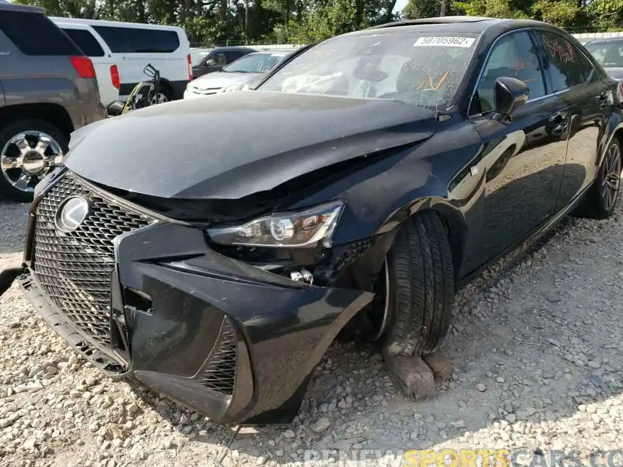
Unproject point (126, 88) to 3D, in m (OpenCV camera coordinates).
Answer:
(-3.40, -2.68, 10.29)

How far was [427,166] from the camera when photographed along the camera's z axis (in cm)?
233

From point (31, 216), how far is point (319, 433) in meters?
1.61

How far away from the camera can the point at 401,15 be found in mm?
29747

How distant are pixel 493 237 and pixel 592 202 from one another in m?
2.13

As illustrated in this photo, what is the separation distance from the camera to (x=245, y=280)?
1.83 meters

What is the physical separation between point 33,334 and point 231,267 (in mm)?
1560

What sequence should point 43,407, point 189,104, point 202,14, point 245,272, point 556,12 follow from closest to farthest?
point 245,272 < point 43,407 < point 189,104 < point 556,12 < point 202,14

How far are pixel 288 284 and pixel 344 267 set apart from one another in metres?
0.23

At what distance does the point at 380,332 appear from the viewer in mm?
2367

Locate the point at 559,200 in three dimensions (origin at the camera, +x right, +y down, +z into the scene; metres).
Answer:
(1.63, -0.22, 3.67)

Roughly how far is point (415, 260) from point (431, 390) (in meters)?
0.58

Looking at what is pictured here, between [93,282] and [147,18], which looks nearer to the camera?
[93,282]

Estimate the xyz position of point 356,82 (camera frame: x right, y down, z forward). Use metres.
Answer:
(0.25, -0.84, 3.11)

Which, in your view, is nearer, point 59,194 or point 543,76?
point 59,194

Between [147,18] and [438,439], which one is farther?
[147,18]

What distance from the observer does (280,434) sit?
2195mm

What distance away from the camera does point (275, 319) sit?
1806 mm

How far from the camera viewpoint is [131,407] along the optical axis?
2.34 m

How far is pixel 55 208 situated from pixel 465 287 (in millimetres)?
2086

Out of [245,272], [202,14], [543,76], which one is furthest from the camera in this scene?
[202,14]

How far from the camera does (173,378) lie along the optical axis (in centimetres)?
193

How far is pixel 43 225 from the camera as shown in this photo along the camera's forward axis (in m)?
2.42
